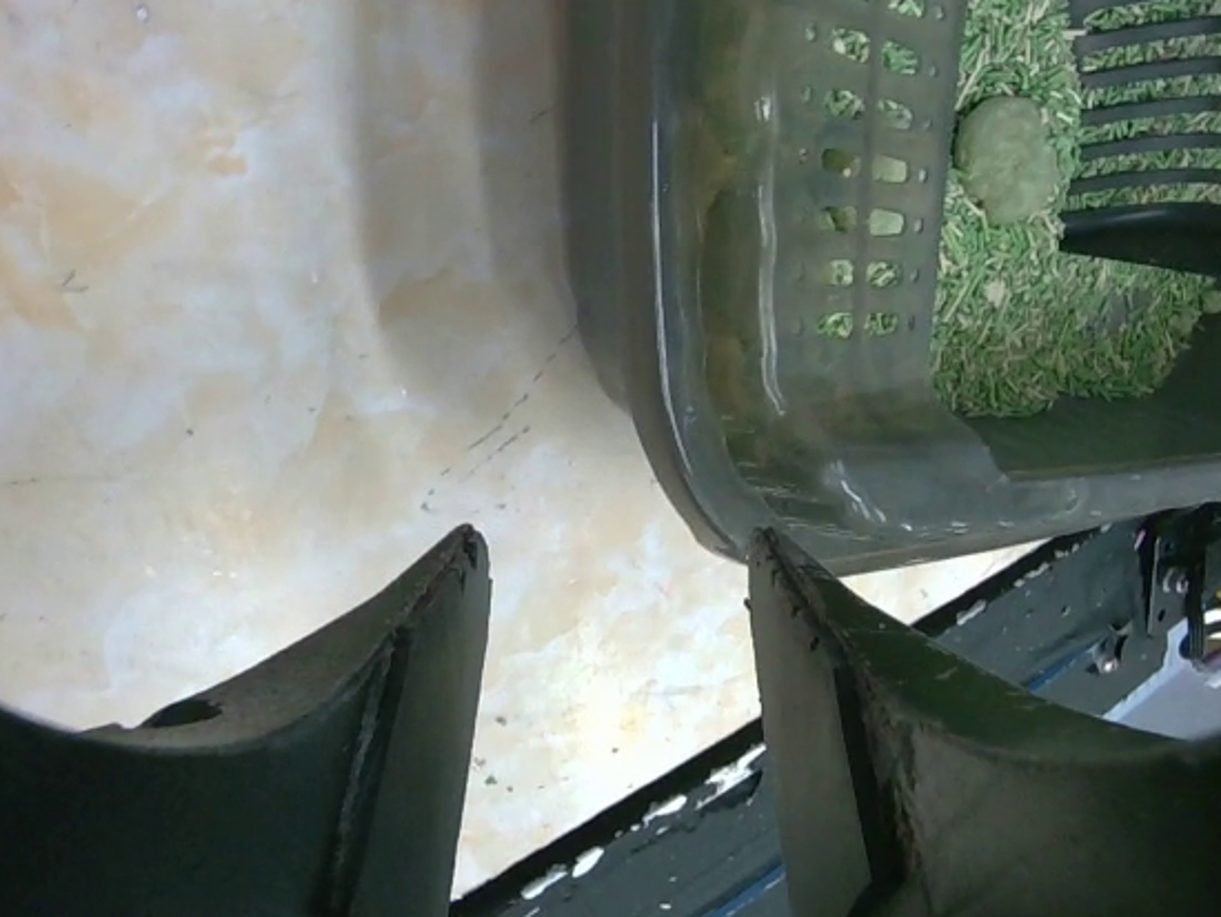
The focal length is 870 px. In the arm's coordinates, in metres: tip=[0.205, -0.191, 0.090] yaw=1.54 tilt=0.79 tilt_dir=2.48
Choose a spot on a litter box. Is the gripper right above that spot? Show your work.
Litter box: pixel (715, 265)
Spot straight below the gripper: (457, 444)
Gap right in the picture ~ 0.025 m
Gap up in the picture ~ 0.047 m
Picture right, in the arm's axes = (cos(yaw), sin(yaw)) = (cos(1.54), sin(1.54)) = (0.031, 1.000)
Picture up, in the arm's axes = (-sin(yaw), cos(yaw)) = (-1.000, 0.031)
Move = gap right * picture right + gap up * picture up = 0.025 * (0.031, 1.000) + 0.047 * (-1.000, 0.031) = (-0.046, 0.026) m
Goal = tip + move = (0.205, -0.191) + (-0.046, 0.026) = (0.159, -0.165) m
Length of the move = sqrt((-0.046)**2 + 0.026**2) = 0.053 m
Lined up (within 0.02 m)? 0.053 >= 0.02, so no
